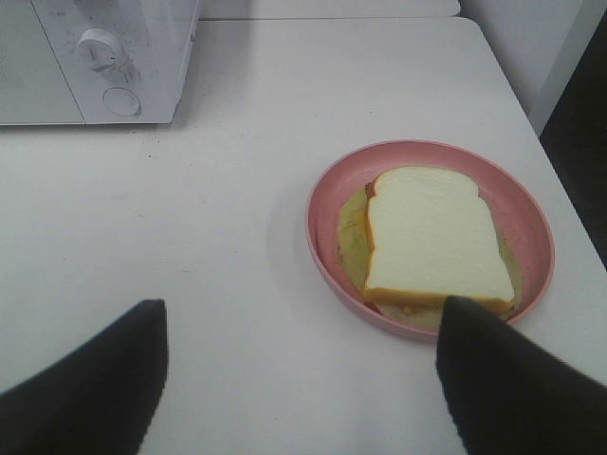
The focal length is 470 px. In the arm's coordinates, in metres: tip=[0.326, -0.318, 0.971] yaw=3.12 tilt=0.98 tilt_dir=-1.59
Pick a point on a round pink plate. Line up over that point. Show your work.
Round pink plate: at (517, 213)
Going straight down, the gripper lands: below the picture
Error right in the picture ≈ 0.204 m
Error up in the picture ≈ 0.203 m
Picture right, in the arm's axes = (cos(yaw), sin(yaw)) = (cos(3.12), sin(3.12)) = (-1.000, 0.022)
Picture up, in the arm's axes = (-sin(yaw), cos(yaw)) = (-0.022, -1.000)
Move = error right · picture right + error up · picture up = 0.204 · (-1.000, 0.022) + 0.203 · (-0.022, -1.000) = (-0.208, -0.199) m
New position = tip + move = (0.326, -0.318) + (-0.208, -0.199) = (0.118, -0.517) m
Length of the move = √((-0.208)² + (-0.199)²) = 0.288 m
Lined up before moving (within 0.02 m)? 0.288 ≥ 0.02, so no
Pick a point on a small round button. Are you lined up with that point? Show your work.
Small round button: at (120, 101)
Going straight down, the gripper lands: below the picture
Error right in the picture ≈ -0.180 m
Error up in the picture ≈ 0.330 m
Picture right, in the arm's axes = (cos(yaw), sin(yaw)) = (cos(3.12), sin(3.12)) = (-1.000, 0.022)
Picture up, in the arm's axes = (-sin(yaw), cos(yaw)) = (-0.022, -1.000)
Move = error right · picture right + error up · picture up = -0.180 · (-1.000, 0.022) + 0.330 · (-0.022, -1.000) = (0.173, -0.334) m
New position = tip + move = (0.326, -0.318) + (0.173, -0.334) = (0.499, -0.652) m
Length of the move = √(0.173² + (-0.334)²) = 0.376 m
Lined up (within 0.02 m)? 0.376 ≥ 0.02, so no
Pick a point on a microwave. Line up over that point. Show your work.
Microwave: at (82, 61)
Going straight down, the gripper lands: below the picture
Error right in the picture ≈ -0.195 m
Error up in the picture ≈ 0.319 m
Picture right, in the arm's axes = (cos(yaw), sin(yaw)) = (cos(3.12), sin(3.12)) = (-1.000, 0.022)
Picture up, in the arm's axes = (-sin(yaw), cos(yaw)) = (-0.022, -1.000)
Move = error right · picture right + error up · picture up = -0.195 · (-1.000, 0.022) + 0.319 · (-0.022, -1.000) = (0.188, -0.323) m
New position = tip + move = (0.326, -0.318) + (0.188, -0.323) = (0.514, -0.641) m
Length of the move = √(0.188² + (-0.323)²) = 0.374 m
Lined up before moving (within 0.02 m)? 0.374 ≥ 0.02, so no
